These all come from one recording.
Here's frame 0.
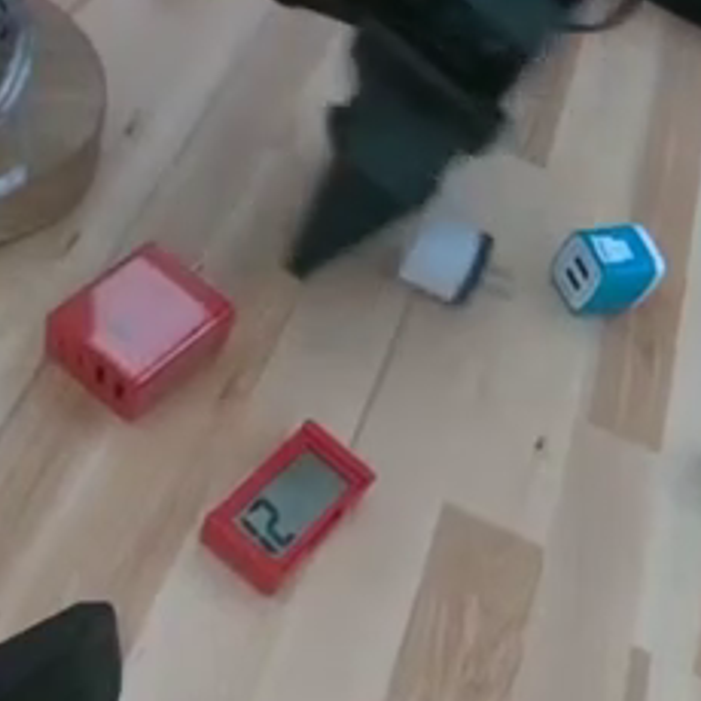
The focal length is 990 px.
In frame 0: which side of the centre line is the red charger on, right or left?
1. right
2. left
2
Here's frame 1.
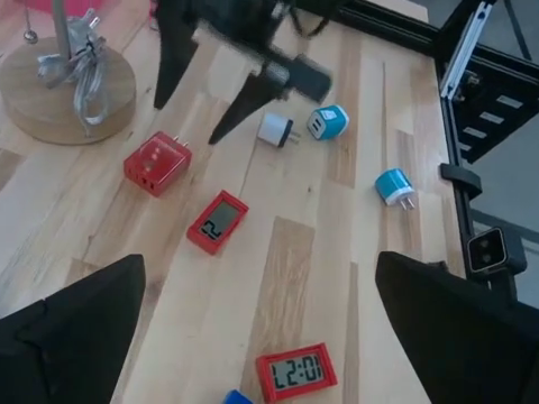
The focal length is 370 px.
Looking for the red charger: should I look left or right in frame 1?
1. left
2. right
1
